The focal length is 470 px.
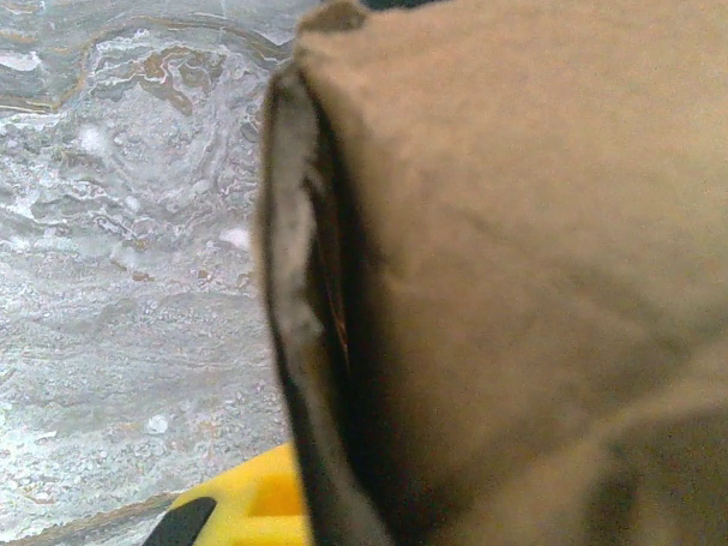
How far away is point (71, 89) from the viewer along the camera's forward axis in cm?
28.6

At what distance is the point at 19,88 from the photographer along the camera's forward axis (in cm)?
28.1

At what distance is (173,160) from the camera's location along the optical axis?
28.7 cm

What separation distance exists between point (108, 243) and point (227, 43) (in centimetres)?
15.3

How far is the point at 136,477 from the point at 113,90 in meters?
0.228

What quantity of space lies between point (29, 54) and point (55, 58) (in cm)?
1.5

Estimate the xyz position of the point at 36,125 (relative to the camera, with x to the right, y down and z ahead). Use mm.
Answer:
(-195, -88, 277)

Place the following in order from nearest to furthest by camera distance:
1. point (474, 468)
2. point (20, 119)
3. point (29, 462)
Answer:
point (474, 468), point (29, 462), point (20, 119)

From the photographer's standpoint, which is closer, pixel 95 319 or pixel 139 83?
pixel 95 319

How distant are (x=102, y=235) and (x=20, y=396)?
0.309 ft

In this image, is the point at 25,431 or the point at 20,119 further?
the point at 20,119

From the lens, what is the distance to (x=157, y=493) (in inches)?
9.62

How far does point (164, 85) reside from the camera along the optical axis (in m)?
0.298

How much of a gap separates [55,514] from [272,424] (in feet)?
0.373

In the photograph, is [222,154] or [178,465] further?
[222,154]

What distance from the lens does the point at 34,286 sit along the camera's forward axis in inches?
10.10

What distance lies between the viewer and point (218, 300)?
0.273 m

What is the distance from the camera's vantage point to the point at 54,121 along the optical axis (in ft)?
0.918

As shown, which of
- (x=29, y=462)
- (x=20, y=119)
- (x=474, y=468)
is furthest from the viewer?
(x=20, y=119)

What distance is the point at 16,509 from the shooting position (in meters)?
0.232

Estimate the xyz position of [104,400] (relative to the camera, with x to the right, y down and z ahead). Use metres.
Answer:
(-0.139, 0.068, 0.250)

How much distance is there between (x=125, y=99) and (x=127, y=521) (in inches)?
9.56

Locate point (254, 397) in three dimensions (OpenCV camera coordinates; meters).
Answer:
(-0.061, 0.070, 0.264)
